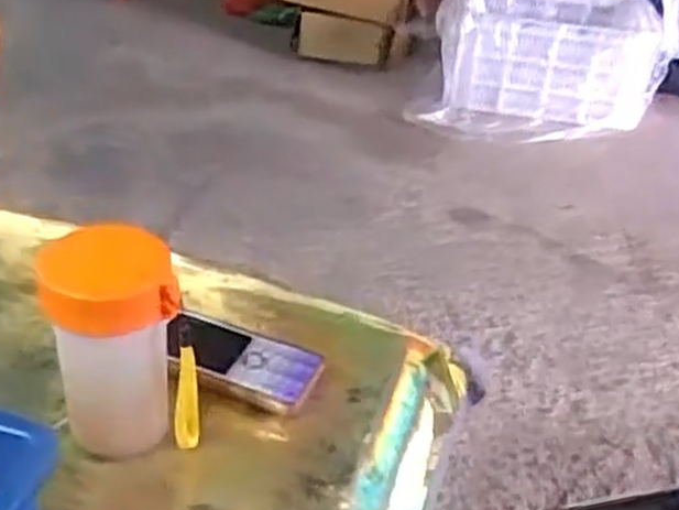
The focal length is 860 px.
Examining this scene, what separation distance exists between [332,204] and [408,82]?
65.5 cm

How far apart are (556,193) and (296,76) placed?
83.1cm

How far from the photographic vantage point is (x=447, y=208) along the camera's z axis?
6.135ft

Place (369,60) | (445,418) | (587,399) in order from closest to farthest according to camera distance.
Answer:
(445,418), (587,399), (369,60)

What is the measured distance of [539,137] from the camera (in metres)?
2.221

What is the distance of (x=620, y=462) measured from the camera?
1323 mm

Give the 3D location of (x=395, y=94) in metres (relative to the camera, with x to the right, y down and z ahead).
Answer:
(0.157, -0.450, 2.422)

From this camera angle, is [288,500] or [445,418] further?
[445,418]

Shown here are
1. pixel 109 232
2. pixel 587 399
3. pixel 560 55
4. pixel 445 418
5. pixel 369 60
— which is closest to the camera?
pixel 109 232

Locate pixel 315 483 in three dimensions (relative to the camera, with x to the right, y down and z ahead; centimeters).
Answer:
(-1.5, 13.8, 52.1)

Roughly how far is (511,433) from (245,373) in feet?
2.729

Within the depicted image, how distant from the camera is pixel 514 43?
2.162 m

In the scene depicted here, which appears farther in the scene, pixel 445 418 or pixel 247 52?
pixel 247 52

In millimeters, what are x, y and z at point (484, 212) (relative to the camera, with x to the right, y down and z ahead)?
(330, -97, 1962)

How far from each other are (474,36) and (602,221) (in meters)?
0.573

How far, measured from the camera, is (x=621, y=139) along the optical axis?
223.2cm

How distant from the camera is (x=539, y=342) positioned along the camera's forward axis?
4.953ft

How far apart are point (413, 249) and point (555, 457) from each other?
1.833 feet

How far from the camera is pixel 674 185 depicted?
2.090 meters

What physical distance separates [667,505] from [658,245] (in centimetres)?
155.9

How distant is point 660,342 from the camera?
1.542 metres

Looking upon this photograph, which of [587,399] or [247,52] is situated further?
[247,52]

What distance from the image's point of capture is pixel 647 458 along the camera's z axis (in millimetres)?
1331
